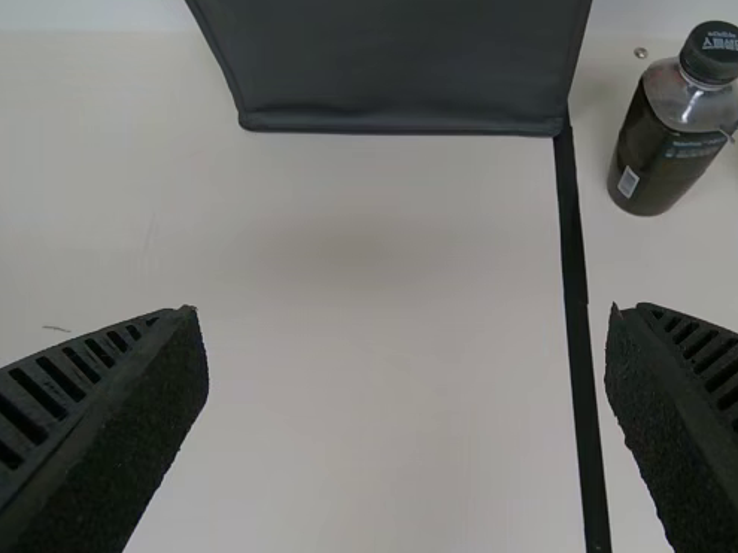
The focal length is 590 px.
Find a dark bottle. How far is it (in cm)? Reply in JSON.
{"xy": [688, 109], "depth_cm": 39.3}
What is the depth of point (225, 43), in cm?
46.2
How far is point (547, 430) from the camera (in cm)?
43.2
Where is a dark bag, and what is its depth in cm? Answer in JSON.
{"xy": [382, 30], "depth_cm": 44.6}
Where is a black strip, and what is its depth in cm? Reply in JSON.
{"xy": [568, 194], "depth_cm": 51.8}
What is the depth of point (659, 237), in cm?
50.0
